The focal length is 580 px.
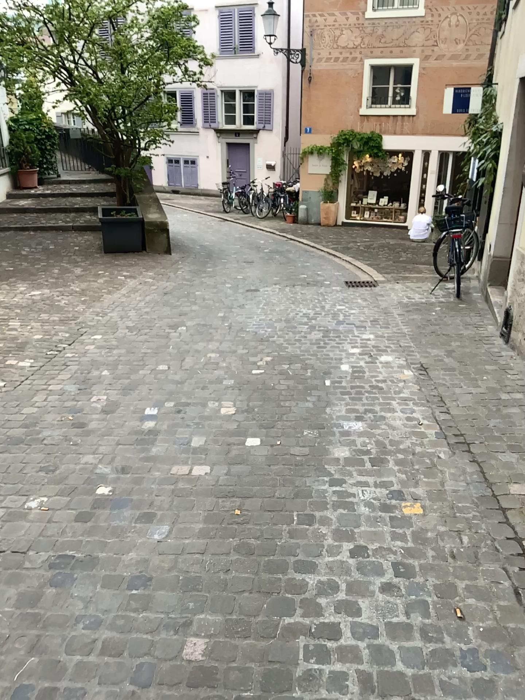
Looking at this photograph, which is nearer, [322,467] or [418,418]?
[322,467]

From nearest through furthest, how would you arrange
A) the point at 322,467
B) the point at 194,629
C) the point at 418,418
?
the point at 194,629
the point at 322,467
the point at 418,418

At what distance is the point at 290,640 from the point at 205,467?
46.8 inches

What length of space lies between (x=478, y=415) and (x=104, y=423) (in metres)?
2.24

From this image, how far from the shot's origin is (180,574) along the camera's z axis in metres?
2.21

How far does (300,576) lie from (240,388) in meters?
1.91

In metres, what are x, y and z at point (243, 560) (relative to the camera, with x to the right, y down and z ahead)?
(-0.07, 0.85, 2.28)

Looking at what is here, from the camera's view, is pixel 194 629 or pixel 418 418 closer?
pixel 194 629

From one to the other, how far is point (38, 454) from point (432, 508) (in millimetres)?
2044

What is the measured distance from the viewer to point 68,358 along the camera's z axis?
4.65m

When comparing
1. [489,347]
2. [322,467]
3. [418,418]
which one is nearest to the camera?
[322,467]

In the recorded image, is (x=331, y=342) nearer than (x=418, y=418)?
No

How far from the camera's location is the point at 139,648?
6.17 ft

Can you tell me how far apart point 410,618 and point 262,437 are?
4.78 ft

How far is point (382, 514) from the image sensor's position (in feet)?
8.38

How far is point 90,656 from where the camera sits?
185 centimetres

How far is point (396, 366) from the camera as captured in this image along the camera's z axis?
433 centimetres

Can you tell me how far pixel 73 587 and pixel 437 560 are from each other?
1374 mm

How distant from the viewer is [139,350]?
15.7 ft

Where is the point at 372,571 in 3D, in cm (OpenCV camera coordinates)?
(42, 86, 220)

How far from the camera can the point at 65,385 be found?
4.10m

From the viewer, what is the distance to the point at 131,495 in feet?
9.00

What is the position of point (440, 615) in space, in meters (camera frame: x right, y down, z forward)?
(0.61, 0.93, 1.99)
